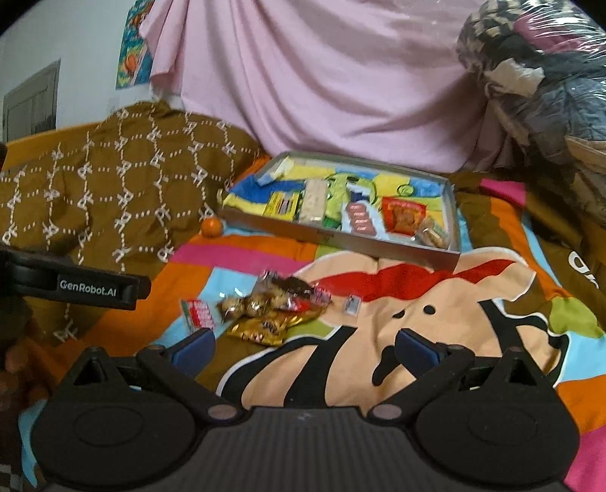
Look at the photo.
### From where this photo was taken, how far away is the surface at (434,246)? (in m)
roughly 0.338 m

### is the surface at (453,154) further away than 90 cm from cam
nope

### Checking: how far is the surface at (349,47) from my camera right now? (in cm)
roughly 50.7 cm

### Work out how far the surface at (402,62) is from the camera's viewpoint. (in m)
roughly 0.506 m

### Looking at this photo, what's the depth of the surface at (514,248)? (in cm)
roughly 31.4 cm

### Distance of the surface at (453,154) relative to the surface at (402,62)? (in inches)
roughly 10.0 in

